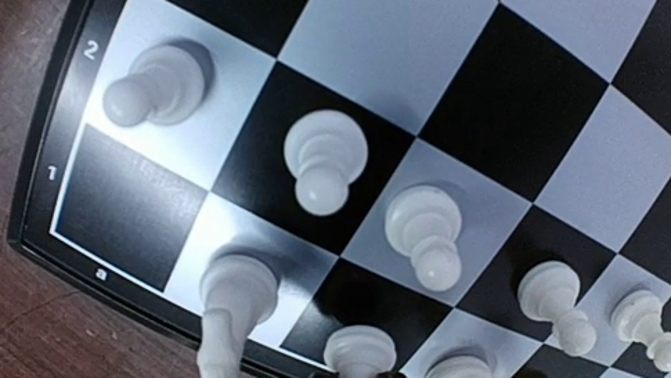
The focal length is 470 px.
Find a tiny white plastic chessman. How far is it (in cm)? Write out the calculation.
Position in the image: (325, 146)
Edges: (292, 172), (367, 149)
Apparent size = √((367 - 292)² + (172 - 149)²) = 78 px
Physical size ≈ 1.5 cm
Depth = focal length × physical size / apparent size = 470 × 1.5 / 78 = 9.0 cm
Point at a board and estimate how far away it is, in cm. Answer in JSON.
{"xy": [538, 7], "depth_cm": 8.6}
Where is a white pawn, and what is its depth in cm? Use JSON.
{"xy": [637, 319], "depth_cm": 10.4}
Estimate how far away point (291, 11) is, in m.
0.085
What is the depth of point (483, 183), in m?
0.097
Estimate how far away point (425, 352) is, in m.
0.111
